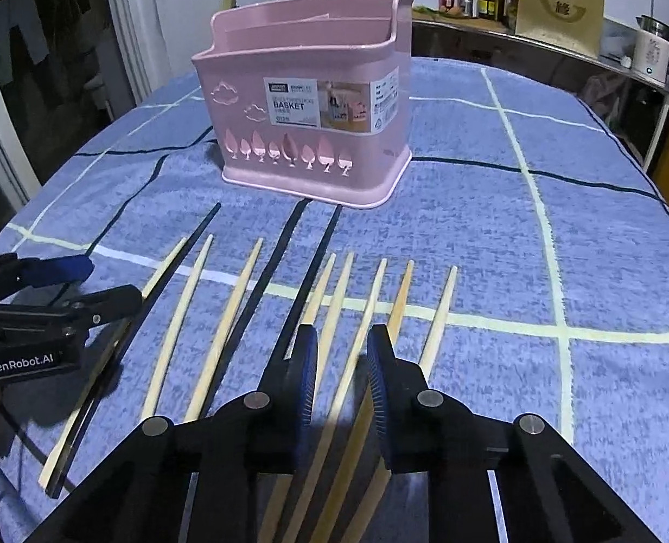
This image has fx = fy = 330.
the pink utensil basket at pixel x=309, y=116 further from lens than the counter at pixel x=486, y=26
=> No.
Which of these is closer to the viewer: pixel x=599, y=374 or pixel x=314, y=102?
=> Pixel x=599, y=374.
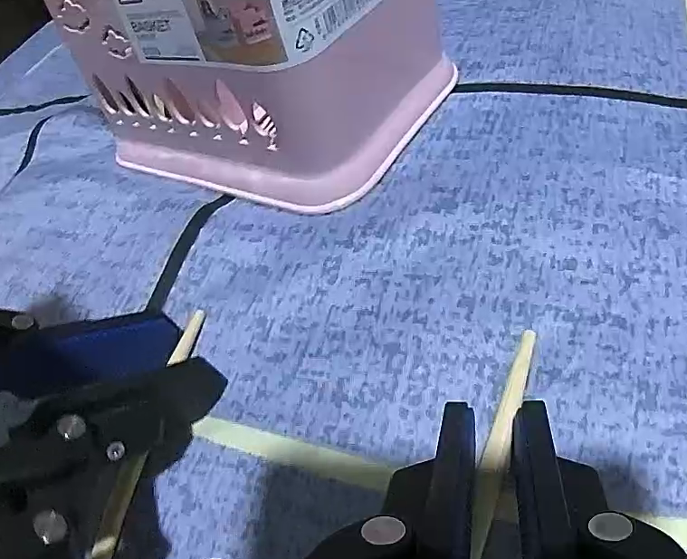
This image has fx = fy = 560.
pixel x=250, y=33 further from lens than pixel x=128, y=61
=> No.
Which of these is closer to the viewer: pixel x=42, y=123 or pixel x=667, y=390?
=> Pixel x=667, y=390.
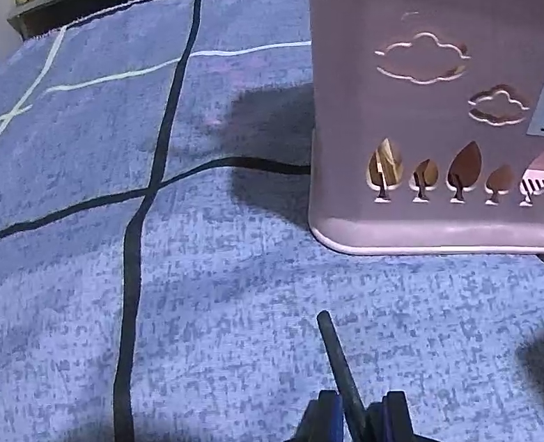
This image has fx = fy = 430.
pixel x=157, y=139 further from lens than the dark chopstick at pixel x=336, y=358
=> Yes.
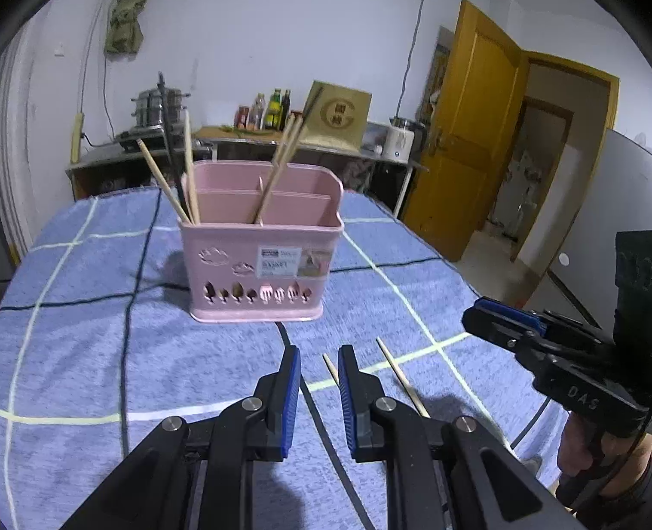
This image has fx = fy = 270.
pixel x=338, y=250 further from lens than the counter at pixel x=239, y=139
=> No.
